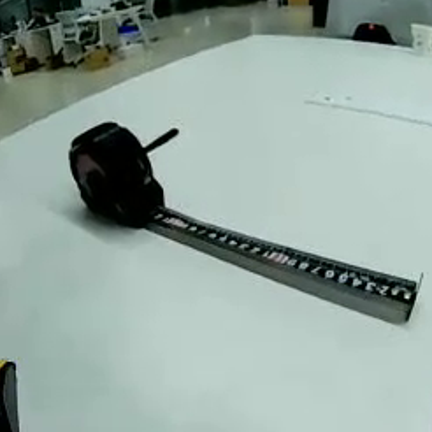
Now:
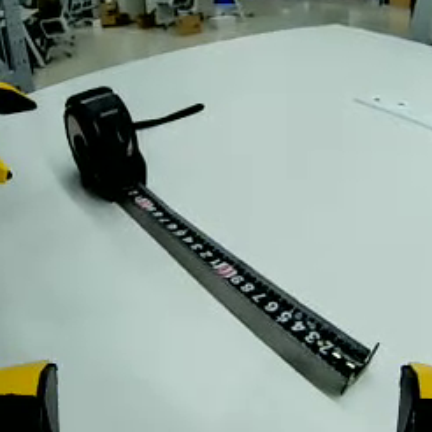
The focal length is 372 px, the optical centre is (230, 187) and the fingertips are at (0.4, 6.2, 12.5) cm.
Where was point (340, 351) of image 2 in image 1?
[396, 288]
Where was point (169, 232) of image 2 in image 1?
[211, 242]
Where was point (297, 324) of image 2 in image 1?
[355, 280]
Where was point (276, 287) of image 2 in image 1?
[324, 258]
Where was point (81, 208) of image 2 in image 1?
[107, 240]
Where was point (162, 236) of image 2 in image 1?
[206, 247]
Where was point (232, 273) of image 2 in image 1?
[285, 258]
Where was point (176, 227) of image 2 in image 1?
[215, 235]
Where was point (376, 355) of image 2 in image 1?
[421, 286]
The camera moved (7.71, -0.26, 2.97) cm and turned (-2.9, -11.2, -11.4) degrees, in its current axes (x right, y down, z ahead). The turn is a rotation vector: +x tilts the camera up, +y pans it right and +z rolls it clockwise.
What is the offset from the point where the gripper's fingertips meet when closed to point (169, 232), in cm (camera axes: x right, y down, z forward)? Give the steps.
In image 1: (211, 242)
Lens distortion: small
With the camera's turn undone = (211, 242) rotated by (2.9, 11.2, 11.4) degrees = (275, 226)
Disparity in x = 275 - 169 = 106 px
Pixels from centre = 275 - 230 = 45 px
Depth = (focal length * move right - pixels from centre * move ahead) / disparity = (372 * 7.71 - 45 * 2.97) / 106 = (2868.12 - 133.65) / 106 = 2734.47 / 106 = 25.8 cm
Right of the camera = (x - centre x) * depth / focal length = (169 - 230) * 25.8 / 372 = -4.2 cm
Down from the camera = (y - centre y) * depth / focal length = (232 - 187) * 25.8 / 372 = 3.1 cm
From the fingertips = (right, down, depth) - fingertips = (-4.2, 3.1, 25.8) - (0.4, 6.2, 12.5) = (-4.6, -3.1, 13.3) cm
Between the fingers? no
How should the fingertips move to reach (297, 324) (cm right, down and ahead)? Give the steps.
In image 1: (355, 280)
Lens distortion: significant, but it mostly cancels in the depth
With the camera's turn undone = (355, 280) rotated by (2.9, 11.2, 11.4) degrees = (418, 299)
Disparity in x = 418 - 297 = 121 px
Pixels from centre = 418 - 230 = 188 px
Depth = (focal length * move right - pixels from centre * move ahead) / disparity = (372 * 7.71 - 188 * 2.97) / 121 = (2868.12 - 558.36) / 121 = 2309.76 / 121 = 19.1 cm
Right of the camera: about 3.7 cm
Down from the camera: about 7.4 cm
From the fingertips = (right, down, depth) - fingertips = (3.7, 7.4, 19.1) - (0.4, 6.2, 12.5) = (3.3, 1.2, 6.6) cm
Between the fingers? no
